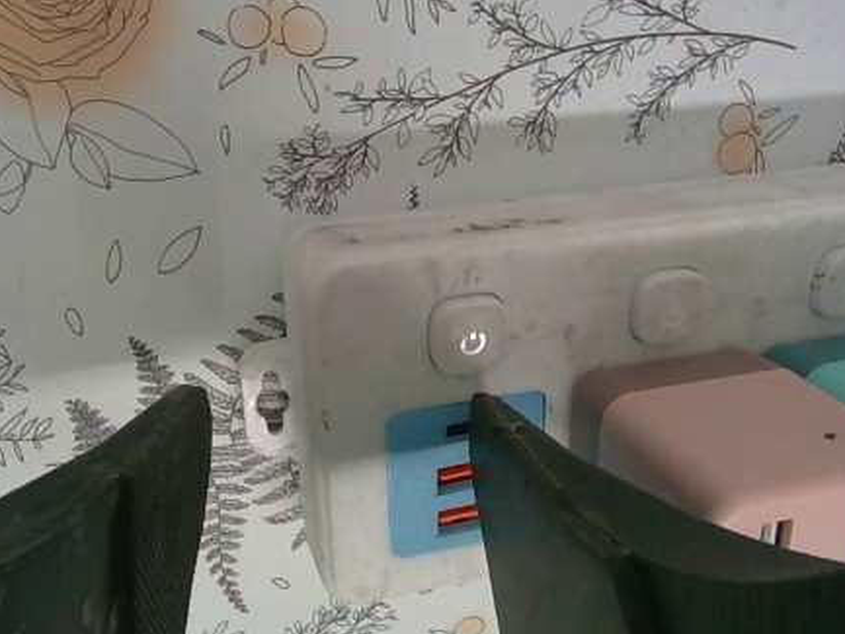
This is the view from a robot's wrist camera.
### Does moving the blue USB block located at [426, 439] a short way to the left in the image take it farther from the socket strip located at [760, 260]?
yes

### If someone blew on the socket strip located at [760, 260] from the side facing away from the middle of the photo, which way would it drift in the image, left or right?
left

